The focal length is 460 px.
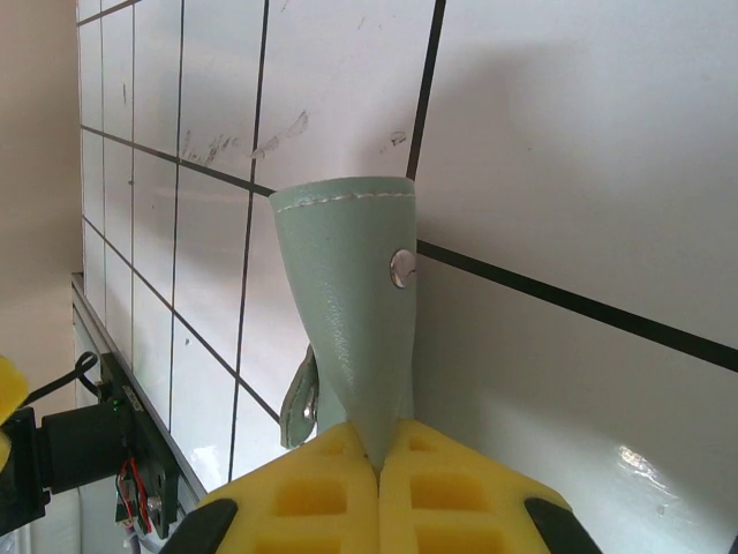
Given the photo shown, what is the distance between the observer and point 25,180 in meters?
0.53

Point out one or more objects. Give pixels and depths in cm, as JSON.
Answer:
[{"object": "holder", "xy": [359, 290], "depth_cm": 7.4}]

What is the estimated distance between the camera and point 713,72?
0.264 ft

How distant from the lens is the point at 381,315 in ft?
0.24

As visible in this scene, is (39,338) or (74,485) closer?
(74,485)

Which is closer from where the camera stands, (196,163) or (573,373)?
(573,373)

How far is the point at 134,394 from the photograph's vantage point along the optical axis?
404 millimetres

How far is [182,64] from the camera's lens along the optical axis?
0.865ft

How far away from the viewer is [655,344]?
0.09m

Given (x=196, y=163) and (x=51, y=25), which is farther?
(x=51, y=25)

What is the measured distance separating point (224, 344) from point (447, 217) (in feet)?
0.55

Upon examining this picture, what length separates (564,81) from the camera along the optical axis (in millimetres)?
100

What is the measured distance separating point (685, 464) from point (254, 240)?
0.590 ft

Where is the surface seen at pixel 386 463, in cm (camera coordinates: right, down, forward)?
(0.3, 2.9, 7.3)

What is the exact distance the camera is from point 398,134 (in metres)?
0.14

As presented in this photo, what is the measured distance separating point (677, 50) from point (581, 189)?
0.097 feet

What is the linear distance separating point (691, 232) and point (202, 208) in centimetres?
23.6

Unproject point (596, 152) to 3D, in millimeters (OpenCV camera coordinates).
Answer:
(49, -27, 96)
